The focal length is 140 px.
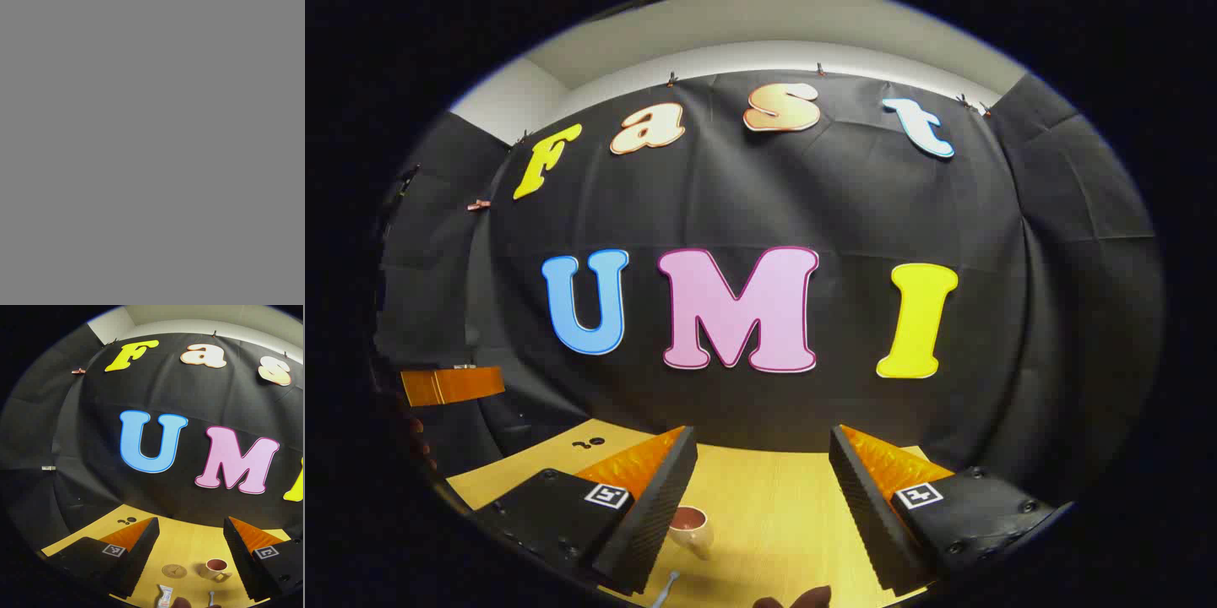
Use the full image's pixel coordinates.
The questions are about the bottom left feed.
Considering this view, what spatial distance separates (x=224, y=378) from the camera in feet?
1.465

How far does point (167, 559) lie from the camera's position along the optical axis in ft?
1.278

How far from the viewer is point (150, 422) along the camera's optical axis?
0.606 m

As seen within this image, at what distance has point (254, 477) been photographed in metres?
0.469

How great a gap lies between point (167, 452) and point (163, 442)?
5.7 cm

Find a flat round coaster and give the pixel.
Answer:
(173,570)

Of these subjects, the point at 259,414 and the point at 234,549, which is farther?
the point at 259,414

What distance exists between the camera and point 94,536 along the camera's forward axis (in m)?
0.483

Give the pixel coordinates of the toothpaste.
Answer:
[165, 596]

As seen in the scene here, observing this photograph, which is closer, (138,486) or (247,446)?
(247,446)

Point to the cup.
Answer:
(216,568)

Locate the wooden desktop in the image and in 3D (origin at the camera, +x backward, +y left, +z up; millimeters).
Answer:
(182,548), at (-459, -97, -466)

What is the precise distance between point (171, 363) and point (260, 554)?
2.523 ft

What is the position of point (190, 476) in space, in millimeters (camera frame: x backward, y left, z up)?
(-600, -176, -104)

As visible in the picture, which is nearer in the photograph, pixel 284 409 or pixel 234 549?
pixel 234 549

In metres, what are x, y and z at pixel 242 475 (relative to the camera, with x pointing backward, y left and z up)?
(-0.496, -0.405, -0.099)

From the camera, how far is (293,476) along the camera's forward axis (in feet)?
1.171

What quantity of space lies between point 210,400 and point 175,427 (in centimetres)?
20.5

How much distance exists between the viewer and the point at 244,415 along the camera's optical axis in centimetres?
44.4

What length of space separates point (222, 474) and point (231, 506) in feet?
0.727

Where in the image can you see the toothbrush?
[211,594]

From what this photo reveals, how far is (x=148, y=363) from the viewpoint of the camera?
1.836 ft
